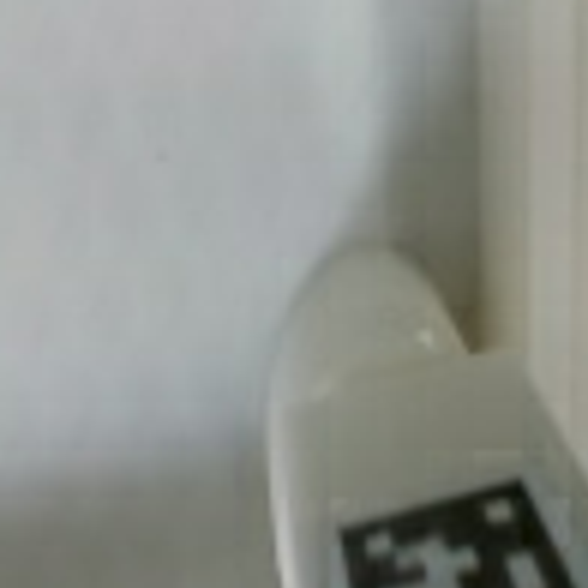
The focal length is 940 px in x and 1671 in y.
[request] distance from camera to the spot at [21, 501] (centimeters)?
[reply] about 14.6 centimeters
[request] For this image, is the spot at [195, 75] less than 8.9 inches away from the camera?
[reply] yes
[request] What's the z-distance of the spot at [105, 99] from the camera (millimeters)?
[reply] about 139 millimeters
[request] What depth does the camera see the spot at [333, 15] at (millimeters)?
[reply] about 141 millimeters
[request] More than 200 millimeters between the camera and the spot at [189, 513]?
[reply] no
